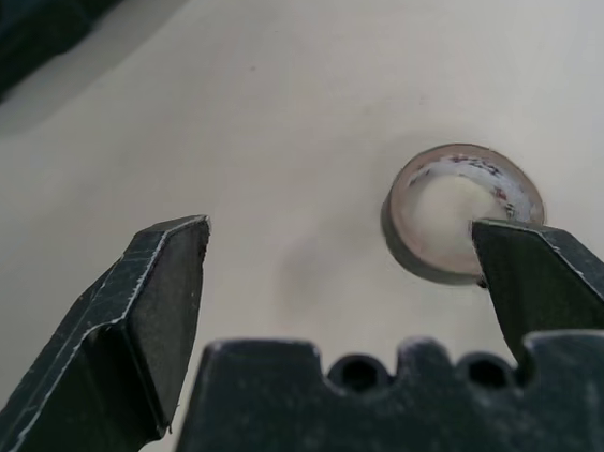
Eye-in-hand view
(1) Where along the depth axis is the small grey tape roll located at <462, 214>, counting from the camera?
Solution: I'd say 15.6 centimetres.
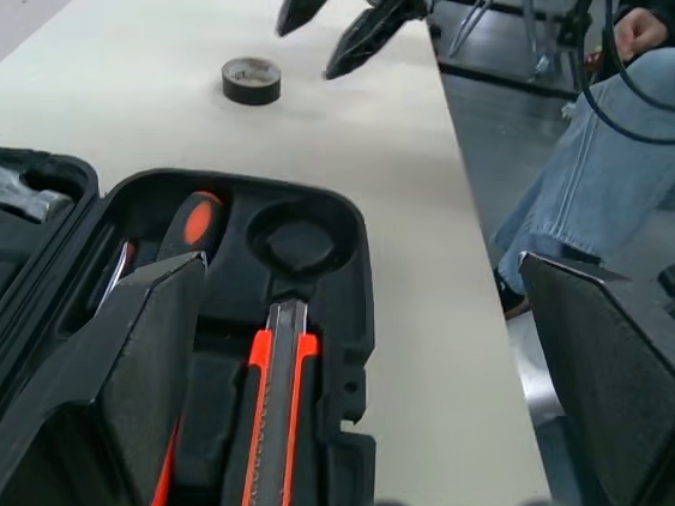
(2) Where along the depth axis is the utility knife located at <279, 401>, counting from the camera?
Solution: I'd say 18.9 centimetres.
